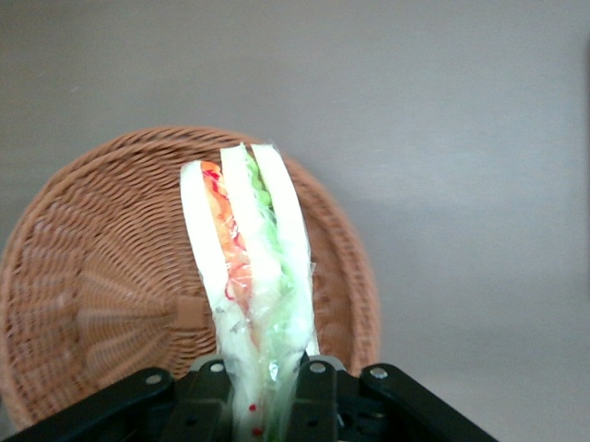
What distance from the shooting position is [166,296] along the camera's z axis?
30.3cm

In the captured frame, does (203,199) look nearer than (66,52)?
Yes

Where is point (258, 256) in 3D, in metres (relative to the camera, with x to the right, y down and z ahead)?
(-0.014, 0.011, 0.129)

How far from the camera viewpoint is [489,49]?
0.30 meters

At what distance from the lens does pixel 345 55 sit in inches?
12.31

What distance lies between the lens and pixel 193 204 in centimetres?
13.9

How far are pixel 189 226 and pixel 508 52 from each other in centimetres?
31.6

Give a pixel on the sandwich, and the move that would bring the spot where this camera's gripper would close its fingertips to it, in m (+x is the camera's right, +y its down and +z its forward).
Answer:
[250, 277], offset (-0.005, -0.034, -0.036)

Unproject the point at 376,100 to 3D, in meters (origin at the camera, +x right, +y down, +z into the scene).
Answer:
(0.069, -0.109, 0.310)

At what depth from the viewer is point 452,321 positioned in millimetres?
301

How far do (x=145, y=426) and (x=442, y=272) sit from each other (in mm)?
261

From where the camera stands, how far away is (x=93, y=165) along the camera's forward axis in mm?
264

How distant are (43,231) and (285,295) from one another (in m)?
0.25

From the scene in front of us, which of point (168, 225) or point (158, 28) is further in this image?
point (158, 28)

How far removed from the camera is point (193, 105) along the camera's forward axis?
0.32m

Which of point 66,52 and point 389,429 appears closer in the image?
point 389,429

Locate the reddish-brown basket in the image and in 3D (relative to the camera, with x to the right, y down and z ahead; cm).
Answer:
[102,295], at (-16.8, 6.0, 30.7)

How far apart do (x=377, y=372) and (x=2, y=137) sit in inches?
15.38

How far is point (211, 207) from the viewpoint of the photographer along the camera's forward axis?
13.8 cm
